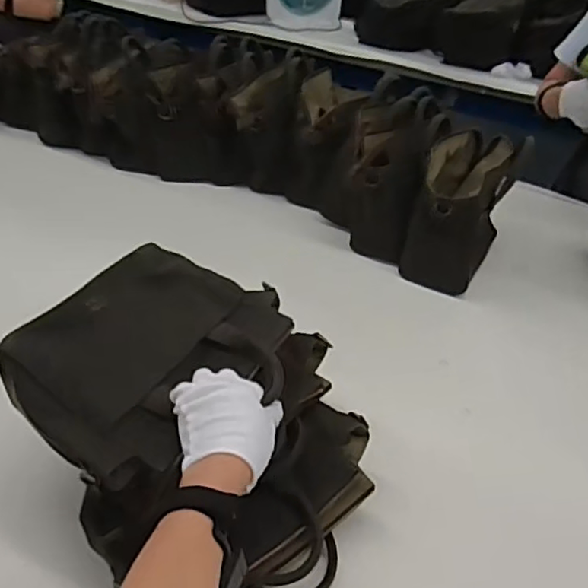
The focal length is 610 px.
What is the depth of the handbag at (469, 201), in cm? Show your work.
Edges: (500, 135), (430, 289)
Actual size ~ 29.9 cm
Size in the image = sqrt((500 - 430)**2 + (289 - 135)**2) = 169 px
Depth = focal length * actual size / size in the image = 610 * 29.9 / 169 = 107.9 cm
